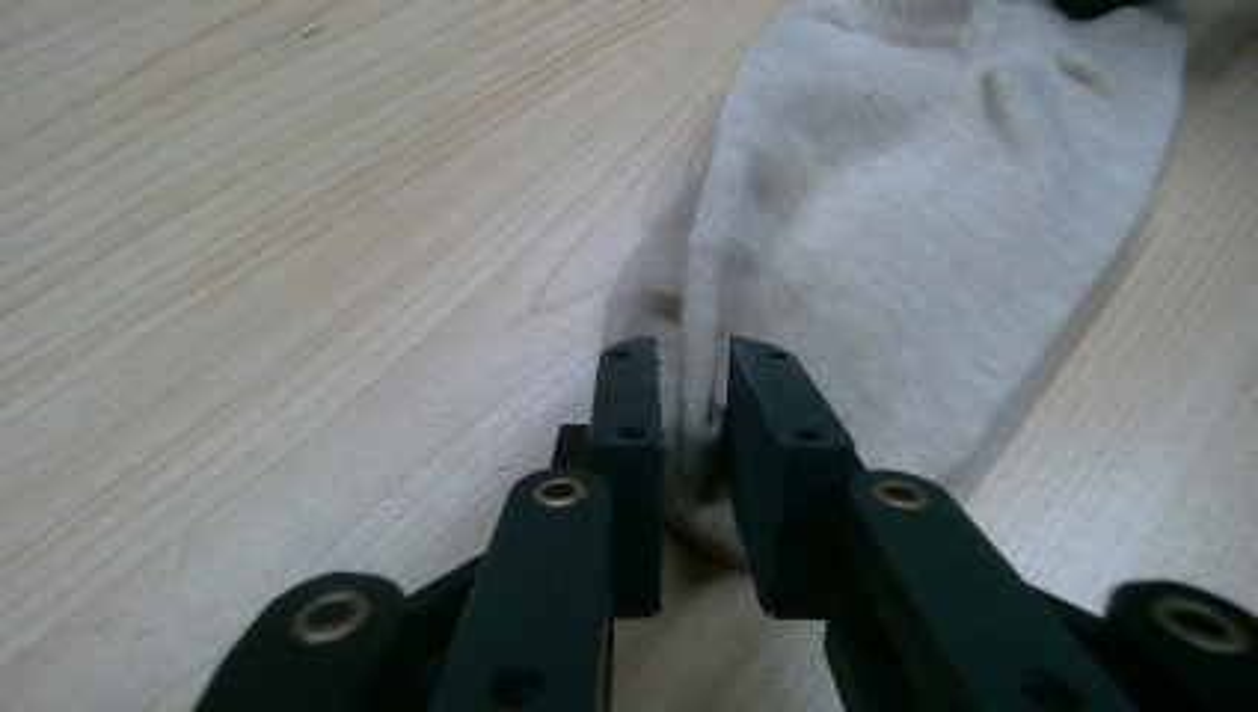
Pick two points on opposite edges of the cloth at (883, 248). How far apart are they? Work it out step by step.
Real size ≈ 7.6 cm
Opposite edges: (710, 150), (1061, 348)
Size in the image = √((1061 − 710)² + (348 − 150)²) = 403 px
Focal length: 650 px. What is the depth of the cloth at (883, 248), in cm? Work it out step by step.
Depth = focal length × real size ÷ size in the image = 650 × 7.6 ÷ 403 = 12.3 cm
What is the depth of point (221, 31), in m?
0.17
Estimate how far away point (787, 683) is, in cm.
10.1
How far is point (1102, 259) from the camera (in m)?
0.13
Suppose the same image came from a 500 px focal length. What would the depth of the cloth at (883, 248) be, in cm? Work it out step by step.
Depth = focal length × real size ÷ size in the image = 500 × 7.6 ÷ 403 = 9.4 cm
